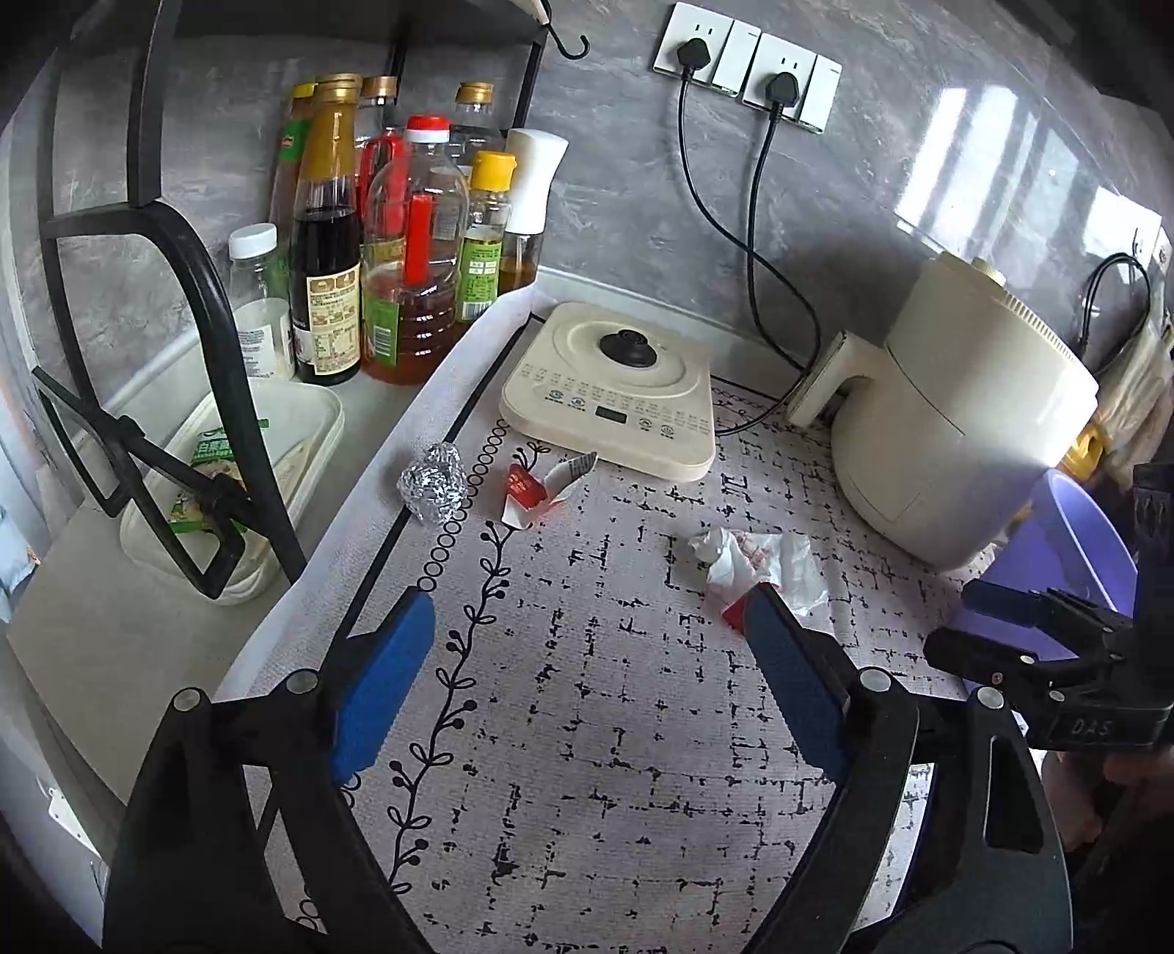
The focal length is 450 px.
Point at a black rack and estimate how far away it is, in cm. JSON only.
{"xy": [218, 315], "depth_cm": 9.1}
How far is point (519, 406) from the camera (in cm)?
31.9
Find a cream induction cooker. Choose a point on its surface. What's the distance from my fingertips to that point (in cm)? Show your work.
Where the fingertips would meet: at (585, 588), depth ≈ 13.1 cm
Cream induction cooker: at (616, 389), depth ≈ 36.7 cm
Ahead = object depth - fingertip depth = 36.7 - 13.1 = 23.6 cm
Right of the fingertips ≈ 2.5 cm
Down from the fingertips ≈ -10.1 cm
Total distance = sqrt(ahead^2 + right^2 + down^2) = sqrt(23.6^2 + 2.5^2 + (-10.1)^2) = 25.8 cm
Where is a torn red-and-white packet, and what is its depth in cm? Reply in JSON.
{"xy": [530, 489], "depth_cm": 27.3}
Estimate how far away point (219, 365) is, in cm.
10.0
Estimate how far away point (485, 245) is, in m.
0.35
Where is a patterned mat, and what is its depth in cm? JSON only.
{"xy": [587, 735], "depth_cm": 19.5}
